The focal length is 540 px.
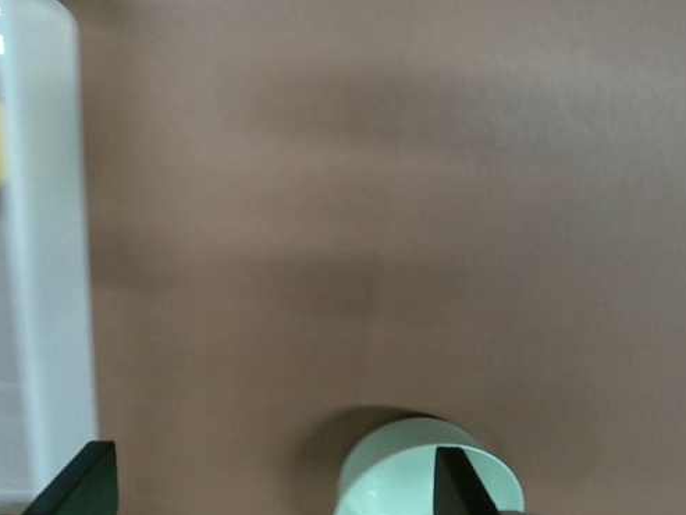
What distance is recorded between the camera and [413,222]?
0.315 m

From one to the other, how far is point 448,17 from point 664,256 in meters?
0.201

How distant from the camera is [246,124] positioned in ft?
0.933

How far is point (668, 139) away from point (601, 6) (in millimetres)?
87

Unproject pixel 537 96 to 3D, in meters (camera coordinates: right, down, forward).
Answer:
(0.106, -0.088, 0.303)

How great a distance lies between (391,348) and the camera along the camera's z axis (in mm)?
339

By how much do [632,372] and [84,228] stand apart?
359mm

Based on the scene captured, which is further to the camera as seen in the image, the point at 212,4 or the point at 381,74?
the point at 381,74

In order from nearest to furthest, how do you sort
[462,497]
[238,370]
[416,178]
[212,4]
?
[462,497], [212,4], [416,178], [238,370]

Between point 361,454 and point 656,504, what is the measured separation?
0.796 feet

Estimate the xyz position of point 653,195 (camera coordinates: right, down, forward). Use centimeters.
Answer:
(18.4, -3.7, 33.2)

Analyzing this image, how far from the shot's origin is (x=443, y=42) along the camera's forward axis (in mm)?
287

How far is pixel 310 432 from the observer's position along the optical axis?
35.0 centimetres

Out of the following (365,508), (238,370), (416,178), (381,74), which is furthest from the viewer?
(365,508)

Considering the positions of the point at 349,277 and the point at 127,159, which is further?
the point at 349,277

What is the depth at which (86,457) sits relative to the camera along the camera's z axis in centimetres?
13.2

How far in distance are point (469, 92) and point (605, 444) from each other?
266 millimetres

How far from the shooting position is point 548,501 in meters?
0.397

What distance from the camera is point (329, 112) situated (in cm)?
28.9

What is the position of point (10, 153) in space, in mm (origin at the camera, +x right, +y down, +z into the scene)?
(-116, -36, 182)

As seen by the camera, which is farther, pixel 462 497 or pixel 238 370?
pixel 238 370

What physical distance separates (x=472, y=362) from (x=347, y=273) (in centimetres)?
10.4

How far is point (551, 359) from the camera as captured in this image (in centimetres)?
35.8
